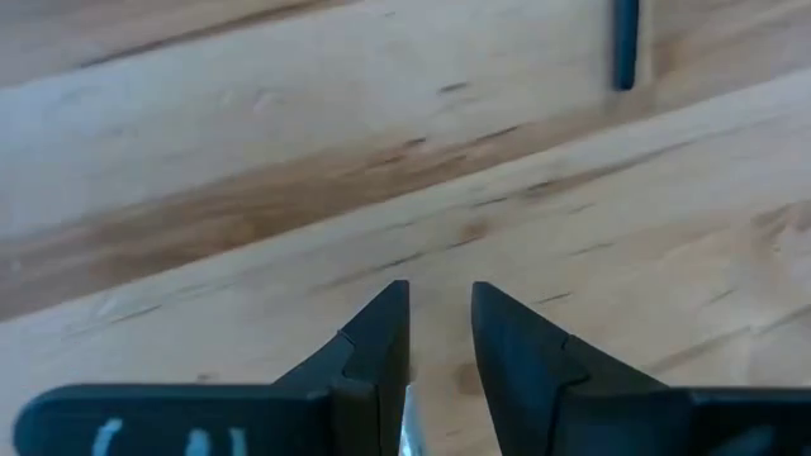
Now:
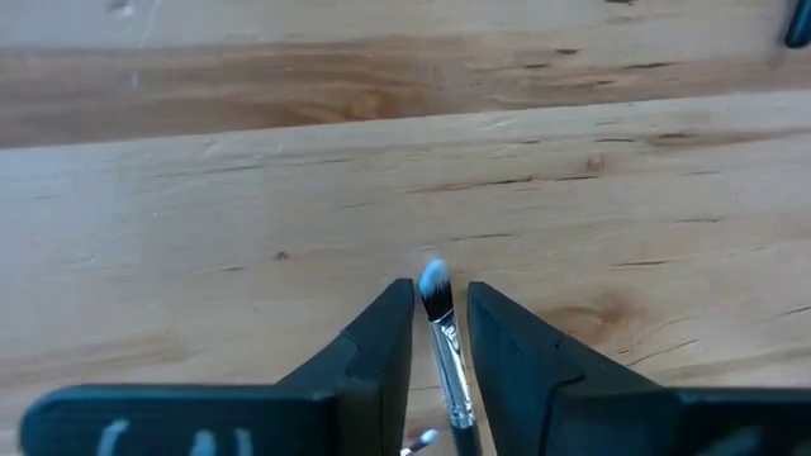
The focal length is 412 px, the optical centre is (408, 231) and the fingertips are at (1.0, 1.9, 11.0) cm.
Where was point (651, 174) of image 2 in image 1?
[534, 221]
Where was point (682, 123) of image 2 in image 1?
[545, 173]
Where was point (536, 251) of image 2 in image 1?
[435, 317]
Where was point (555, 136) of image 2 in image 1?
[430, 213]
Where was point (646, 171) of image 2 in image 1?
[529, 220]
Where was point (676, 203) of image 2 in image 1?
[563, 240]
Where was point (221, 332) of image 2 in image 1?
out of view
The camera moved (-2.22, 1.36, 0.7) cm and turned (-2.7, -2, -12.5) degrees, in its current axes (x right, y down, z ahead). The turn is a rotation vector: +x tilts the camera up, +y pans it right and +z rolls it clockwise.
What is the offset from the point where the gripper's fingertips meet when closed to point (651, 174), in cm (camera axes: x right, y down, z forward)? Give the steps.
Match in image 1: (534, 221)
Lens distortion: small
With the camera's turn undone = (534, 221) rotated by (2.7, 2, 12.5) degrees = (551, 231)
Parallax in x = 551 - 651 = -100 px
Pixels from centre = 551 - 408 = 143 px
Depth = (focal length * move right - pixels from centre * move ahead) / parallax = (412 * (-2.22) - 143 * 0.7) / (-100) = (-914.64 - 100.1) / (-100) = -1014.74 / (-100) = 10.1 cm
Right of the camera = (x - centre x) * depth / focal length = (651 - 408) * 10.1 / 412 = 6.0 cm
Down from the camera = (y - centre y) * depth / focal length = (174 - 231) * 10.1 / 412 = -1.4 cm
From the fingertips = (right, down, depth) - fingertips = (6.0, -1.4, 10.1) - (1.0, 1.9, 11.0) = (5.0, -3.3, -0.9) cm
Would closing now pinch that exact spot? no
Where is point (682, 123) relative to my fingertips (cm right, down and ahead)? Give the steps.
Match in image 1: (545, 173)
Lens distortion: small
With the camera's turn undone = (545, 173) rotated by (2.7, 2, 12.5) degrees = (574, 186)
Parallax in x = 574 - 682 = -108 px
Pixels from centre = 574 - 408 = 166 px
Depth = (focal length * move right - pixels from centre * move ahead) / parallax = (412 * (-2.22) - 166 * 0.7) / (-108) = (-914.64 - 116.2) / (-108) = -1030.84 / (-108) = 9.5 cm
Right of the camera = (x - centre x) * depth / focal length = (682 - 408) * 9.5 / 412 = 6.3 cm
Down from the camera = (y - centre y) * depth / focal length = (123 - 231) * 9.5 / 412 = -2.5 cm
From the fingertips = (right, down, depth) - fingertips = (6.3, -2.5, 9.5) - (1.0, 1.9, 11.0) = (5.3, -4.4, -1.5) cm
Would closing now pinch that exact spot? no
